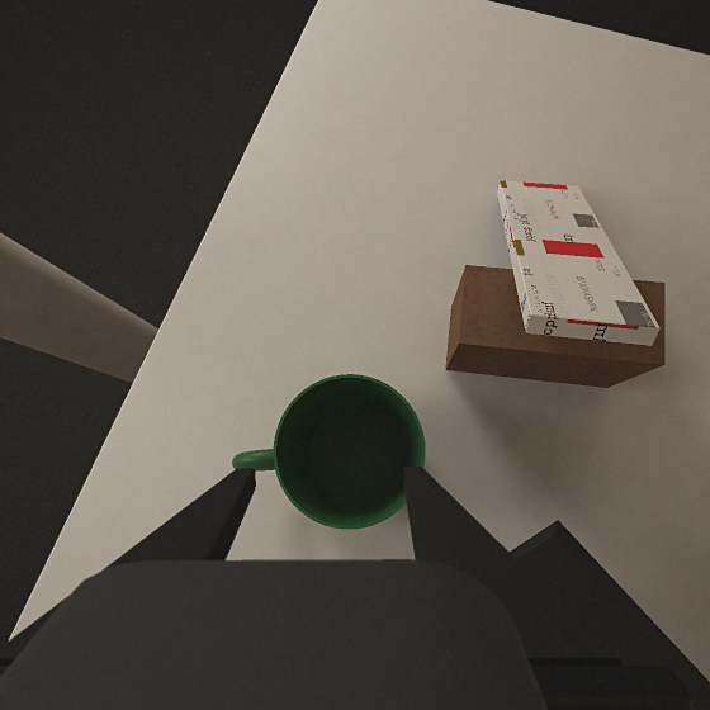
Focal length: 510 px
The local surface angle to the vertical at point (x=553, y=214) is 50 degrees.
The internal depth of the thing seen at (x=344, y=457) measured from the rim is 7.5 cm.
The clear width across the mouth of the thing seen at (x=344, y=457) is 7.3 cm.
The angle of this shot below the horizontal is 76 degrees.
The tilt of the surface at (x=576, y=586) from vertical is 54 degrees.
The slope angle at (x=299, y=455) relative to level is 85 degrees.
